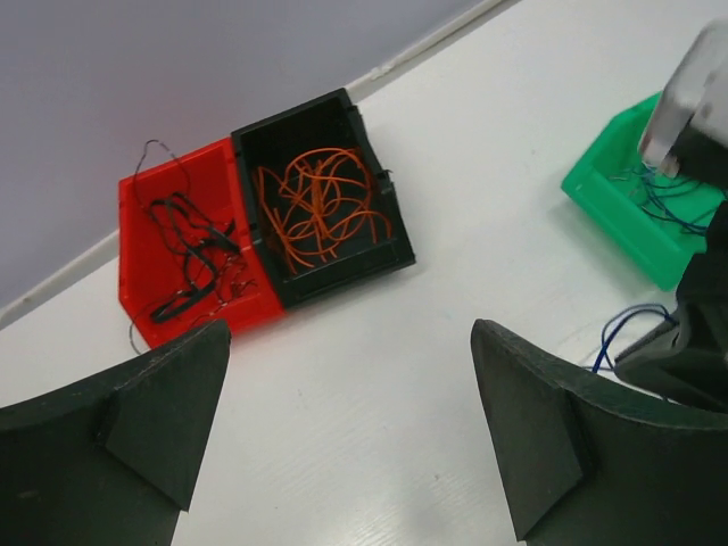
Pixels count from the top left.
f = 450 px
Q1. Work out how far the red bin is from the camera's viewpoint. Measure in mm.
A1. 392mm from the camera.

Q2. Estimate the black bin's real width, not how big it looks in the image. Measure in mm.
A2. Looks like 118mm.

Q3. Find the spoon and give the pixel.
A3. This image doesn't seem to have a spoon in it.

